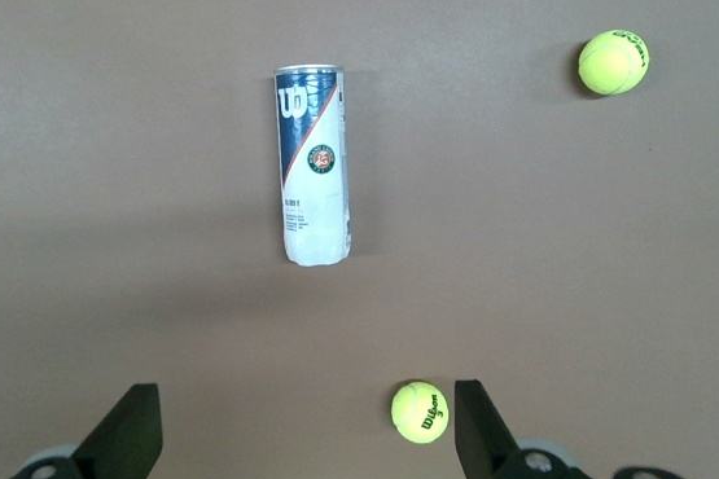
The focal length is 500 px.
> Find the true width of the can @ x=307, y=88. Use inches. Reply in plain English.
Width-wise, the can @ x=307, y=88 comes in at 2.7 in.
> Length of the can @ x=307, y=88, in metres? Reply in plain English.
At its longest, the can @ x=307, y=88 measures roughly 0.207 m.
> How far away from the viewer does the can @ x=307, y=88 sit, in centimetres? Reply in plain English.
The camera sees the can @ x=307, y=88 at a depth of 49.8 cm.
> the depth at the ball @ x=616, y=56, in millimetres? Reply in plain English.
Looking through the camera, the ball @ x=616, y=56 is about 511 mm away.
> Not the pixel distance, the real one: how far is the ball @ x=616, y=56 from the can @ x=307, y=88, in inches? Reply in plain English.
Going straight from the ball @ x=616, y=56 to the can @ x=307, y=88 covers 12.5 in.
